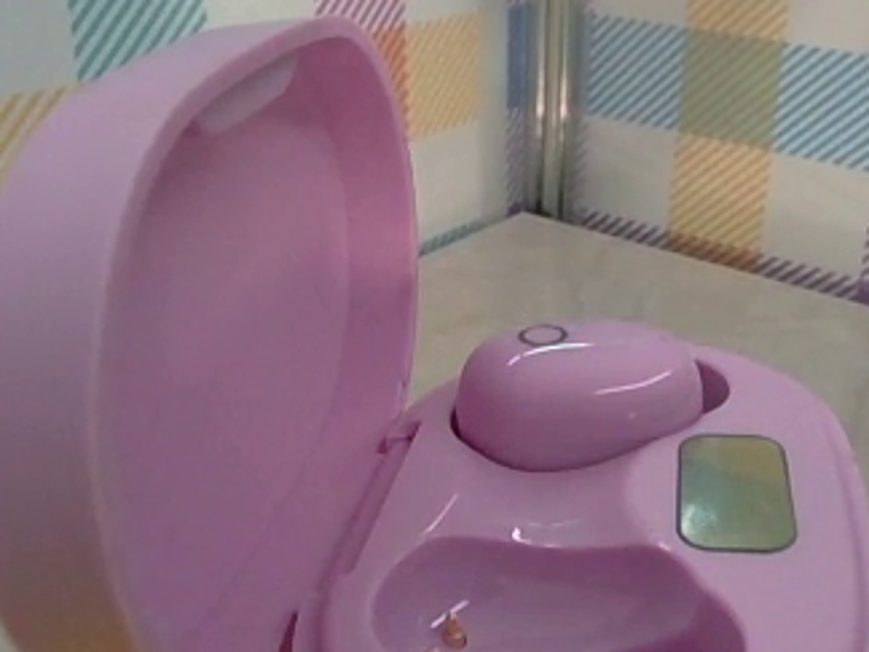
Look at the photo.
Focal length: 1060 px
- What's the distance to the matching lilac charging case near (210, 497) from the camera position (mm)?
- The camera is 73 millimeters from the matching lilac charging case near (210, 497).
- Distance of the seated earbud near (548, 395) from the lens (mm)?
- Depth: 83 millimeters.
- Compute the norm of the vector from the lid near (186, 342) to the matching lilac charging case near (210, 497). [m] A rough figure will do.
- Around 0.01 meters.
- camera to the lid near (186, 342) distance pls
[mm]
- About 73 millimeters.
